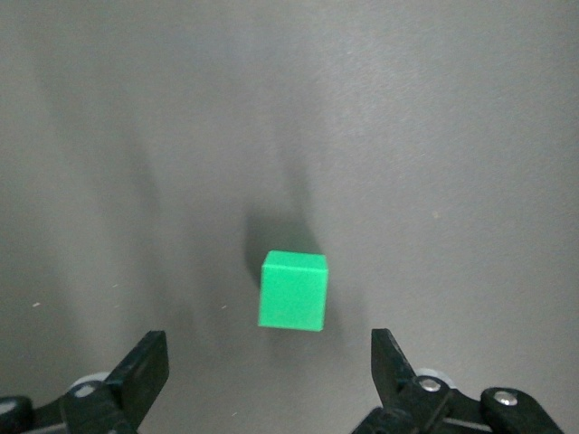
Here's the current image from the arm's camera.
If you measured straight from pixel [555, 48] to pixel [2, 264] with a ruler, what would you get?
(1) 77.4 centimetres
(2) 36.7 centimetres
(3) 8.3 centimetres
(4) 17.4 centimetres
2
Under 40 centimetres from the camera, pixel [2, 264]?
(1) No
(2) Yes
2
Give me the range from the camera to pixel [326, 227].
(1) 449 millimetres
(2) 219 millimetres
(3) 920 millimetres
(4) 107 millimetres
2
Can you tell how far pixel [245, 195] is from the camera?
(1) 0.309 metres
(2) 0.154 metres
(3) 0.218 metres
3
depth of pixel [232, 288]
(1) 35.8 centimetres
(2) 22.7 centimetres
2
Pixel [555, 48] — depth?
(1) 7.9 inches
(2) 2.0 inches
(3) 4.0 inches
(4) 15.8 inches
1
